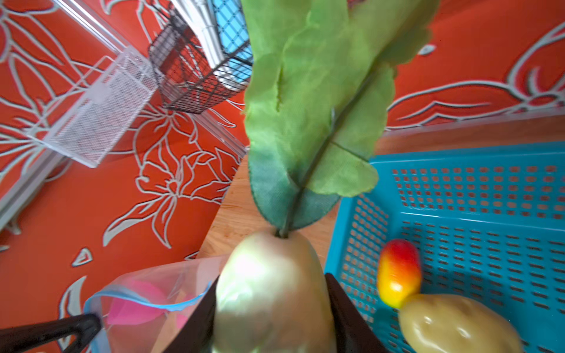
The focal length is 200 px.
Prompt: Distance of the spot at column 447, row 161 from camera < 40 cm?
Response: yes

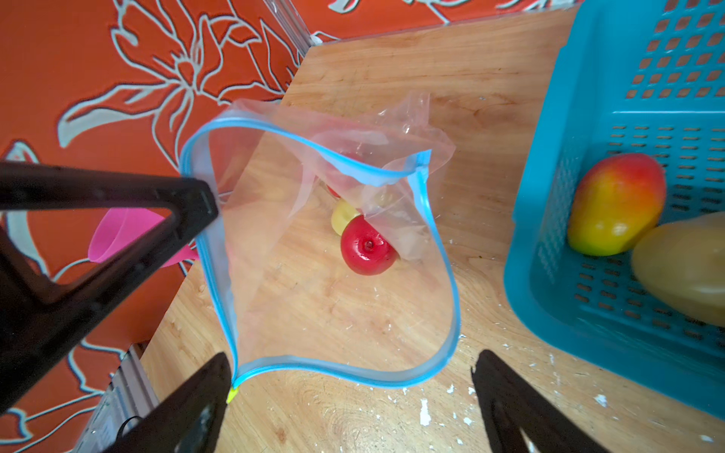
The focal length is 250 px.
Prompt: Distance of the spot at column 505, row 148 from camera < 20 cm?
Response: no

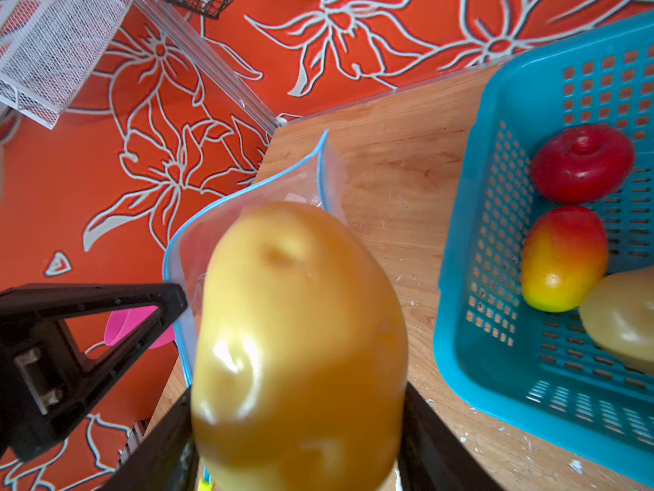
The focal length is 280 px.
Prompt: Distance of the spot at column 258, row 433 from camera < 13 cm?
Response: yes

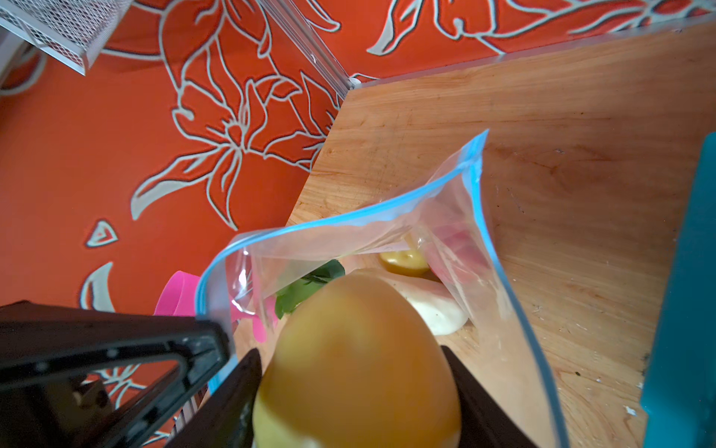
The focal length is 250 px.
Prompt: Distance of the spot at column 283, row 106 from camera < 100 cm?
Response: yes

